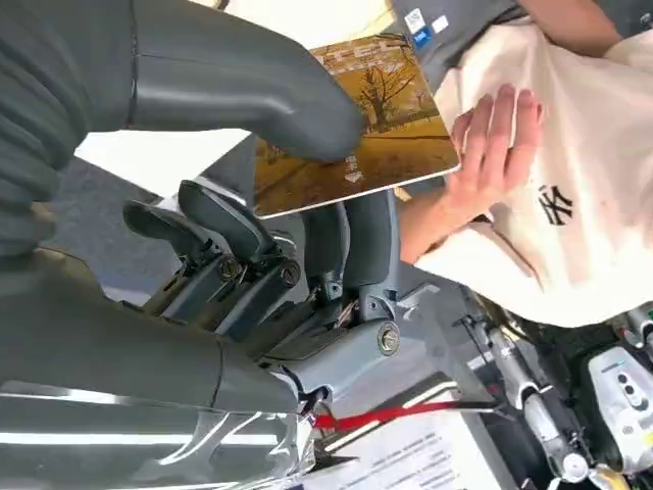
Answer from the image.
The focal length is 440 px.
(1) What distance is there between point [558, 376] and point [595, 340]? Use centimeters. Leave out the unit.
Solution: 20
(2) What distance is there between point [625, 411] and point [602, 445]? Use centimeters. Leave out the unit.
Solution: 15
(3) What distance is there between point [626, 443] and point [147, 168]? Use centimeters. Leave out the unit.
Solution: 170
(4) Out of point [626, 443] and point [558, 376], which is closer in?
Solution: point [626, 443]
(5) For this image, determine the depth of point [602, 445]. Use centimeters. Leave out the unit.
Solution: 147
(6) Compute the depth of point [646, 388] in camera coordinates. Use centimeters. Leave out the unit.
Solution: 147
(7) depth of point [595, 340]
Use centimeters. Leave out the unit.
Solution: 165
